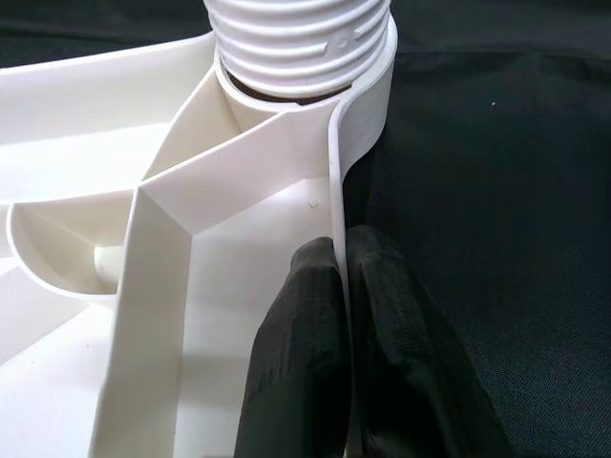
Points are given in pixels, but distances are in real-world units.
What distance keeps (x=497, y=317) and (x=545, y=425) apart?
31mm

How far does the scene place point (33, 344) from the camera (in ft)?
0.478

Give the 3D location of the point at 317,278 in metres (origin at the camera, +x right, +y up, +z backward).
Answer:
(0.002, -0.009, -0.072)

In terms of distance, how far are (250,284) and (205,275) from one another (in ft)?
0.060

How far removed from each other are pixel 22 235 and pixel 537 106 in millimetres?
201

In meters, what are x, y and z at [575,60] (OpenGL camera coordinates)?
(0.113, 0.072, -0.165)

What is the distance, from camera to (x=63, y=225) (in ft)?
0.480

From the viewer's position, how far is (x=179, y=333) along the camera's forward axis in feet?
0.431

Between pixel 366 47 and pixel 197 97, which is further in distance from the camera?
pixel 197 97

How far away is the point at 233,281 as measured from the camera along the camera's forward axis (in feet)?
0.459

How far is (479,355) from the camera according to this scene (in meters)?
0.117

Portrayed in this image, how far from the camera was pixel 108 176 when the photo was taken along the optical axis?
18.2cm

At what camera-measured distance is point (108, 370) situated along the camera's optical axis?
96 millimetres

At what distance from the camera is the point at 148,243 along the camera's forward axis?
0.416ft

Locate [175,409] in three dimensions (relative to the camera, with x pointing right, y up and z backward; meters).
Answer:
(-0.042, -0.056, -0.120)

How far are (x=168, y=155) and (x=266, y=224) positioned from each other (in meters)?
0.046

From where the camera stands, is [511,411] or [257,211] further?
[257,211]

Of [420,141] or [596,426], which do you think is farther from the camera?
[420,141]

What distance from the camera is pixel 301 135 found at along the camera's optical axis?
0.418 feet

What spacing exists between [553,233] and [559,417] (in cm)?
5.9

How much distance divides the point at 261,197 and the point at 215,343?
0.055m
